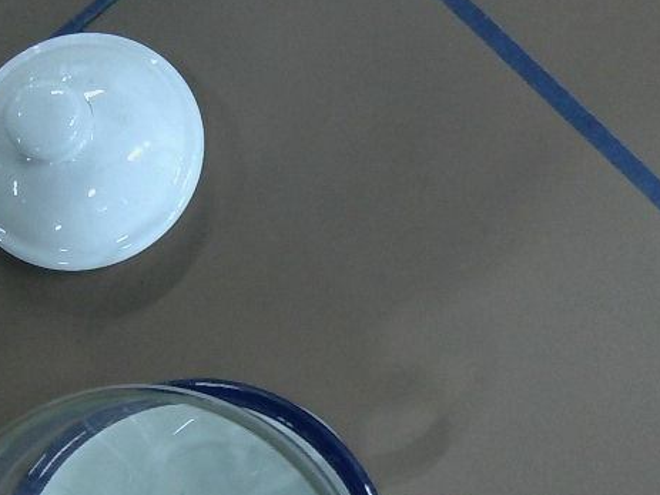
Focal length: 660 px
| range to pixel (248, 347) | 28cm |
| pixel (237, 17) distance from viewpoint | 31cm |
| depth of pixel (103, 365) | 28cm |
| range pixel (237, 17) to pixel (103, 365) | 17cm |
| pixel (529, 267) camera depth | 28cm |
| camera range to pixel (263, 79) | 30cm |
